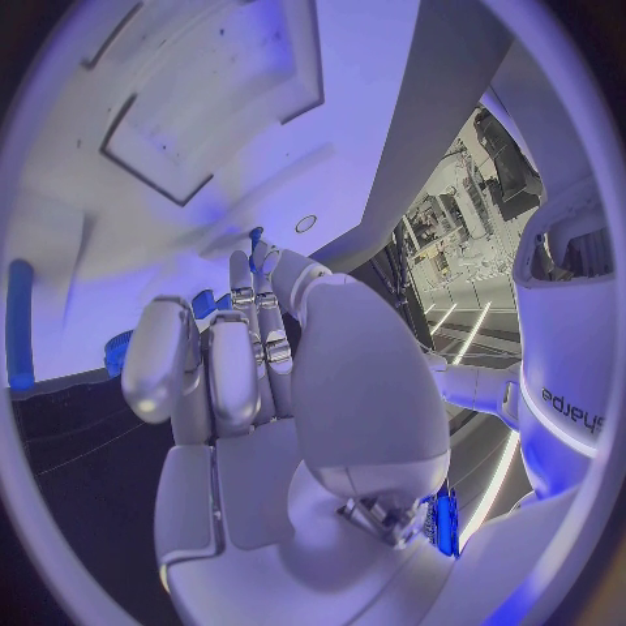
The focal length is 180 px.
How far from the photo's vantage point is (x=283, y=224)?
5.69 inches

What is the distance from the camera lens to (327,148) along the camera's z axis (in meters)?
0.093

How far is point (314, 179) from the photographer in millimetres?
115

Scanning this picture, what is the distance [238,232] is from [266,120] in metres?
0.080

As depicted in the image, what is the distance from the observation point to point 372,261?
670 millimetres

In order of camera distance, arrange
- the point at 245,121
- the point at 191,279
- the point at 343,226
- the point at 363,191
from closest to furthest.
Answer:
the point at 245,121 < the point at 191,279 < the point at 363,191 < the point at 343,226

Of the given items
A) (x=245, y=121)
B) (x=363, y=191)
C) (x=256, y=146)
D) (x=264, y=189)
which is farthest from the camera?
(x=363, y=191)

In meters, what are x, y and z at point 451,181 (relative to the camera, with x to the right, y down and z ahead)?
(1.811, -1.304, 1.524)

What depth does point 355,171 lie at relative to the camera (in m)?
0.129

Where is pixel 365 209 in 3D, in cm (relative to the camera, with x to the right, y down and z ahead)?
(7.9, -11.1, 21.4)

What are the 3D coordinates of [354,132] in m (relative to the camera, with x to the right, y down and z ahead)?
(0.031, -0.093, 0.089)

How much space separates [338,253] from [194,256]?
0.279 meters

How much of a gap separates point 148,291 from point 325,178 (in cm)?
15.6

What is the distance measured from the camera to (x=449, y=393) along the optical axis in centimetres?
35.6

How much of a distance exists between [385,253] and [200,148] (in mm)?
793

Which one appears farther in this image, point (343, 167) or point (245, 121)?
point (343, 167)

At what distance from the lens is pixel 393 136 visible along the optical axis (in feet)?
0.347

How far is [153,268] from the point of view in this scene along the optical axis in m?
0.091

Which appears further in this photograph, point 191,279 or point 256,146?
point 191,279

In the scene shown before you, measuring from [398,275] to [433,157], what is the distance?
548 millimetres

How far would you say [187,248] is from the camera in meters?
0.100

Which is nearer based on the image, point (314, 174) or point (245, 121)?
point (245, 121)
